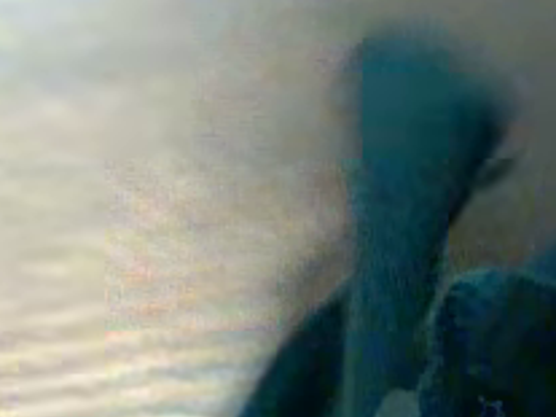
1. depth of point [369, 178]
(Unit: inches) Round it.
roughly 13 in
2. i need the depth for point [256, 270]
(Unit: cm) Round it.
roughly 34 cm
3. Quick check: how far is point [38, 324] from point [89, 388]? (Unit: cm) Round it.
roughly 3 cm
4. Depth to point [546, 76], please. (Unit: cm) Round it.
roughly 33 cm
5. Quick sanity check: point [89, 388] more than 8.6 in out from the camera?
yes
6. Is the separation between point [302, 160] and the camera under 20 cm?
no
